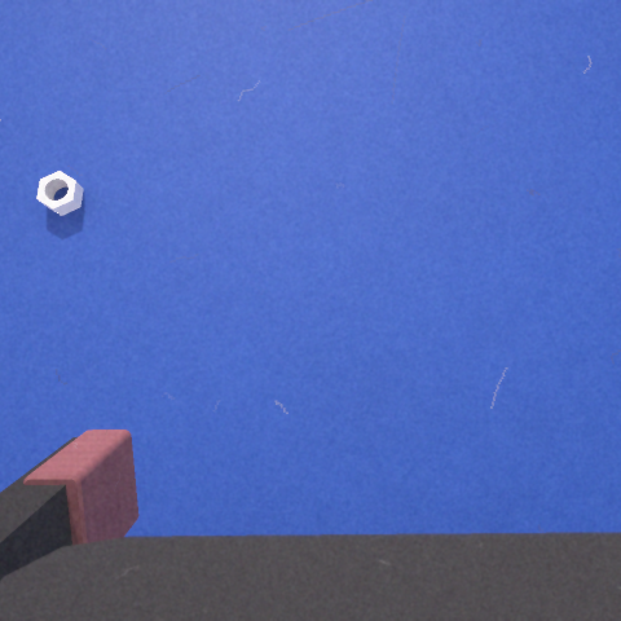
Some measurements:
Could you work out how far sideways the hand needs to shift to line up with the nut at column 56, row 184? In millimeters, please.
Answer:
89 to the left
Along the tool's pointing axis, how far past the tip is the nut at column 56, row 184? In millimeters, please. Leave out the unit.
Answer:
51
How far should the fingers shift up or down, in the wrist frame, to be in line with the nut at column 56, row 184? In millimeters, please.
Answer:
59 up
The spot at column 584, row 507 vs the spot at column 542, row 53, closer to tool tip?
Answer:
spot at column 584, row 507
